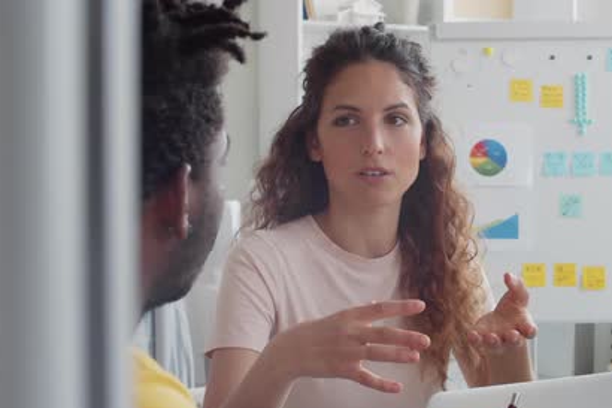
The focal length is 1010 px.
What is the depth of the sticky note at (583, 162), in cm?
322.9
